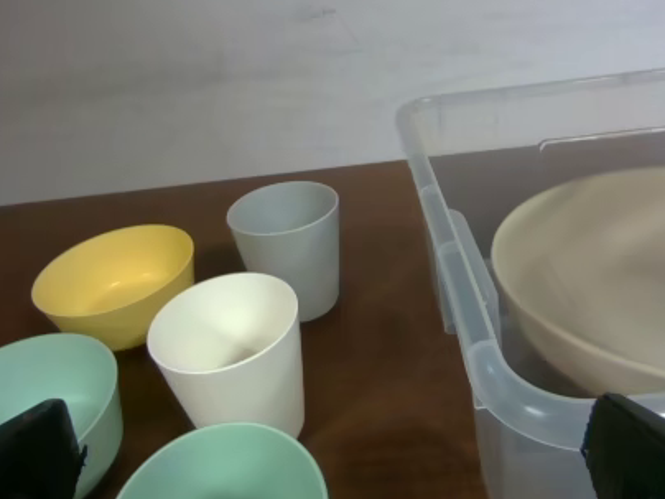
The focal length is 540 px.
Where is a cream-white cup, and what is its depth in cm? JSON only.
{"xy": [224, 331], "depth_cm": 31.0}
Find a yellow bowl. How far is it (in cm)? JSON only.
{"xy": [102, 287], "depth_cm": 44.5}
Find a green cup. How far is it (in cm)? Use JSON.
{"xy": [231, 480], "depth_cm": 21.5}
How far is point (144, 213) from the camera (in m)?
0.584
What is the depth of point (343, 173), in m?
0.603
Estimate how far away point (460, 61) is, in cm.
56.7
